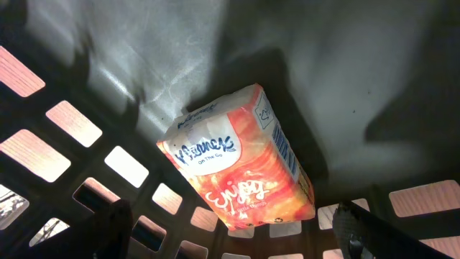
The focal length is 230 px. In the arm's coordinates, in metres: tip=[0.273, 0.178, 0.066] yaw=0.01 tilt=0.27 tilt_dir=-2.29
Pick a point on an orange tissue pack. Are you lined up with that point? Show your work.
Orange tissue pack: pixel (224, 144)
Spot straight below the gripper: (236, 177)
Offset right in the picture ~ -0.006 m
Offset up in the picture ~ 0.018 m
Picture right, in the arm's axes = (cos(yaw), sin(yaw)) = (cos(0.01), sin(0.01)) = (1.000, 0.010)
Picture up, in the arm's axes = (-sin(yaw), cos(yaw)) = (-0.010, 1.000)
Move = offset right * picture right + offset up * picture up = -0.006 * (1.000, 0.010) + 0.018 * (-0.010, 1.000) = (-0.006, 0.018) m
Goal = tip + move = (0.273, 0.178) + (-0.006, 0.018) = (0.267, 0.196) m
Distance to move = sqrt((-0.006)**2 + 0.018**2) = 0.019 m
Lined up (within 0.02 m)? 0.019 < 0.02, so yes
